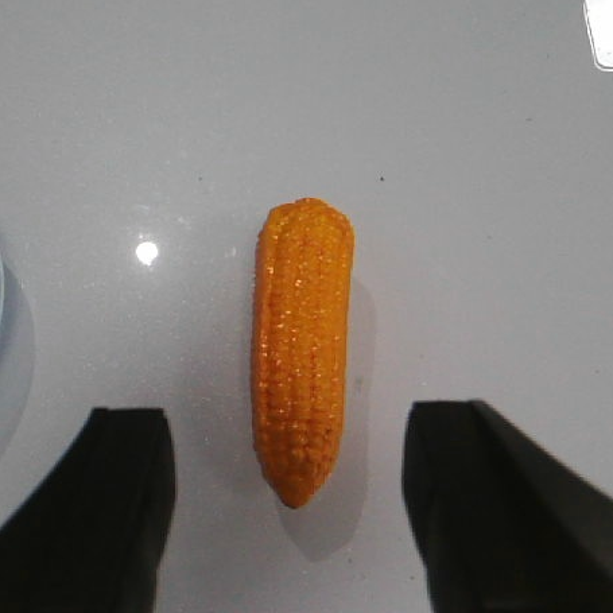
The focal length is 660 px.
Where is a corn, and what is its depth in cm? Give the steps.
Position in the image: (306, 243)
Endpoints: (289, 505), (308, 199)
Span in pixels = √((308 - 289)² + (505 - 199)²) = 307 px
Actual span ≈ 13.3 cm
Distance = focal length × actual span / span in pixels = 660 × 13.3 / 307 = 28.6 cm
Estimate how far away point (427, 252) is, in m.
0.34
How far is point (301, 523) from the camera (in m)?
0.28
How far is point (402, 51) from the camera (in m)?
0.41
